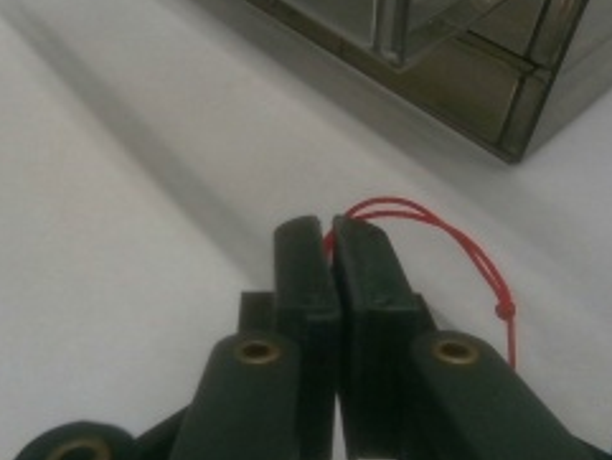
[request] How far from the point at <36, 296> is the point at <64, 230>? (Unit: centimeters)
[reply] Approximately 2.4 cm.
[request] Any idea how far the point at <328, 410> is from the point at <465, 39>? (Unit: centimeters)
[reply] Approximately 13.1 cm.
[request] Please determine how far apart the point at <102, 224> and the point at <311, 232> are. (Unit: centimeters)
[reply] Approximately 10.1 cm.
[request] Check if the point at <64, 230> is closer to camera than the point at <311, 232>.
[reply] No.
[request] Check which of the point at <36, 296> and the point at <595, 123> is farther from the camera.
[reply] The point at <595, 123>.
